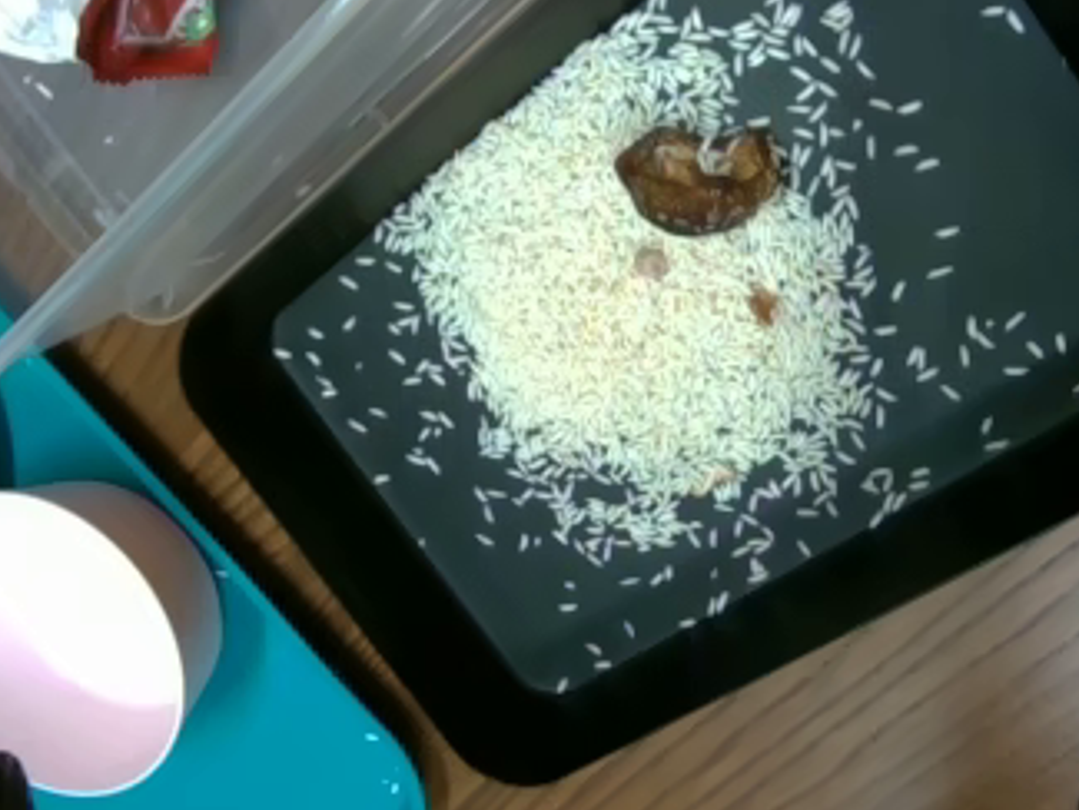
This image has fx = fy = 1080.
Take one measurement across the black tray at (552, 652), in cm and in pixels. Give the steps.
Real size ≈ 20.3 cm
Opposite edges: (525, 13), (913, 592)
Size in the image = √((913 - 525)² + (592 - 13)²) = 697 px
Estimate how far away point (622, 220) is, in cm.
31.9
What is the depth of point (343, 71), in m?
0.274
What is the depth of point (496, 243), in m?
0.335
